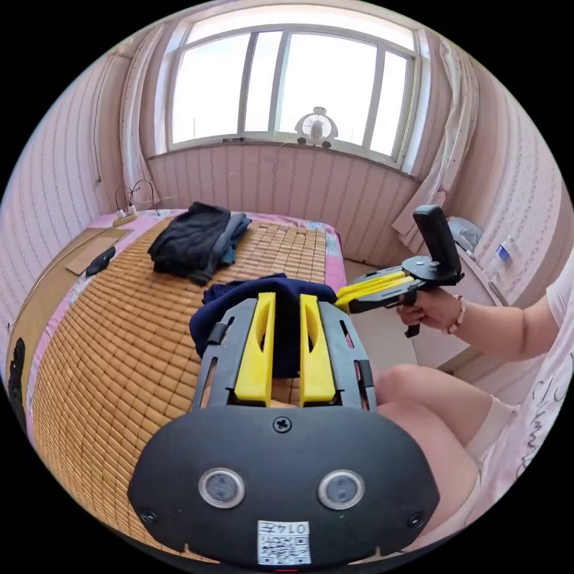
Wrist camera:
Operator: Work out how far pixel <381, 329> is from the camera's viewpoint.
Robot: 1074 mm
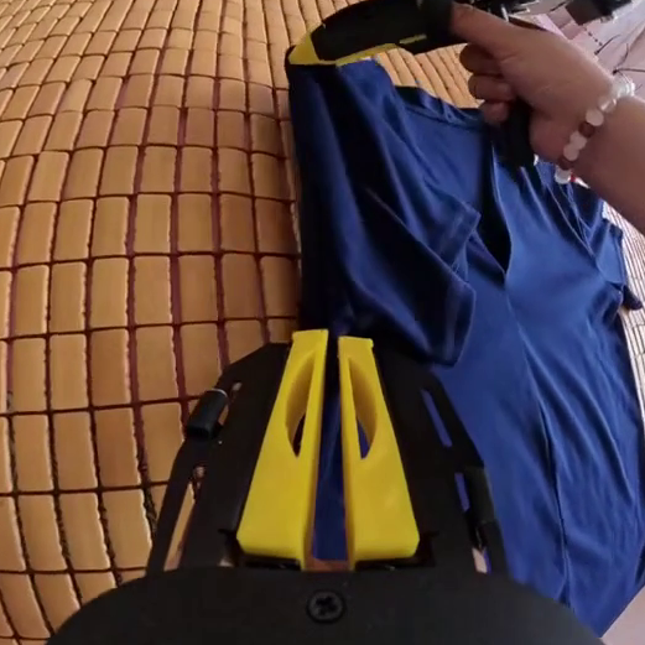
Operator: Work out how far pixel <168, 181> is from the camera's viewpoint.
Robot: 205 mm
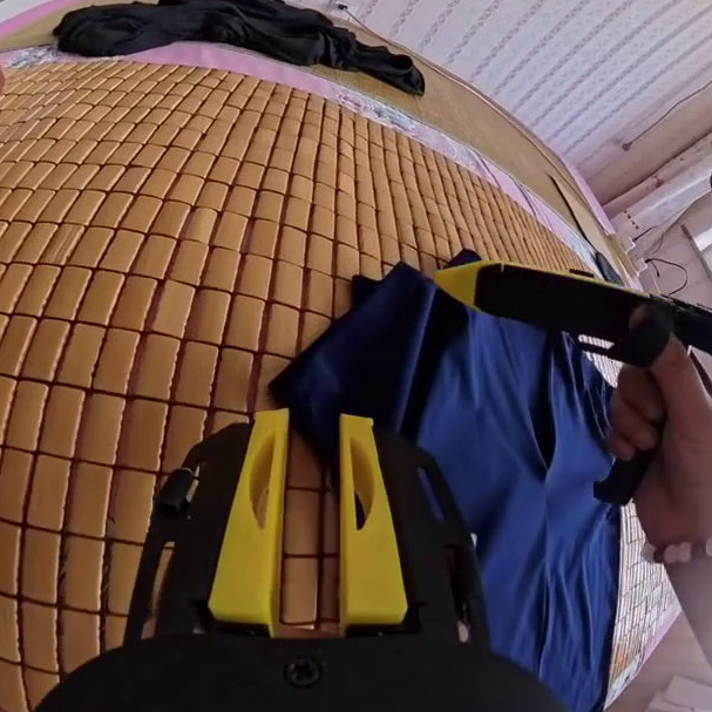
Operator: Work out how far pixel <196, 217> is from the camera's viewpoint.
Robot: 238 mm
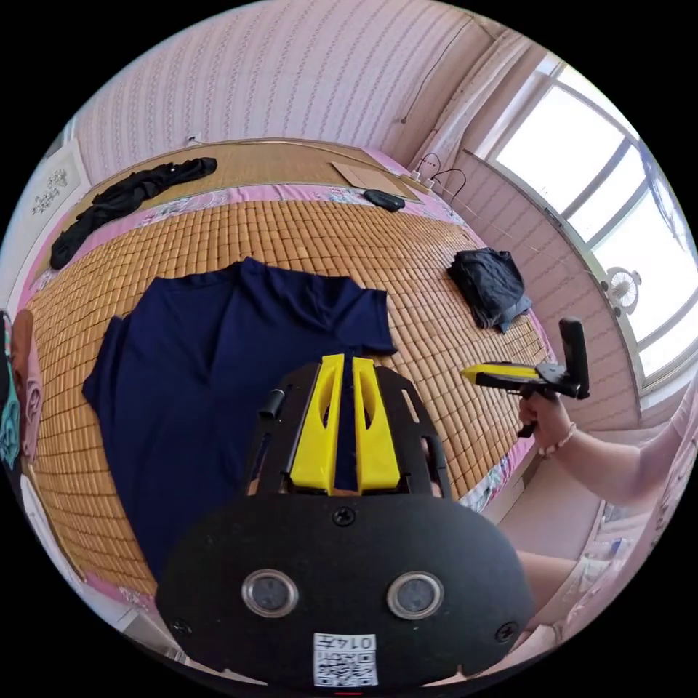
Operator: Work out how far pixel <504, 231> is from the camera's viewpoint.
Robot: 1089 mm
